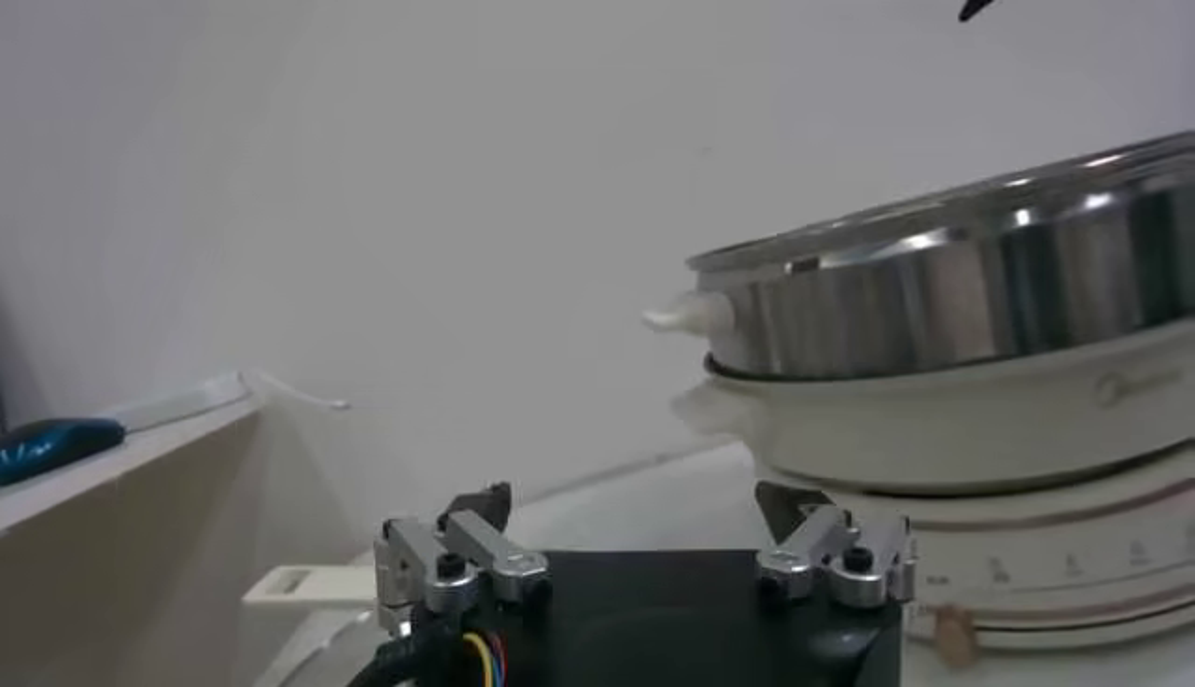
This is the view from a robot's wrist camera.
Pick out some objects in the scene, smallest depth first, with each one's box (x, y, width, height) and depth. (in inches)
1. white plastic handle: [642, 291, 92, 45], 14.2 in
2. white plastic handle: [670, 381, 97, 61], 14.4 in
3. blue computer mouse: [0, 418, 125, 67], 17.6 in

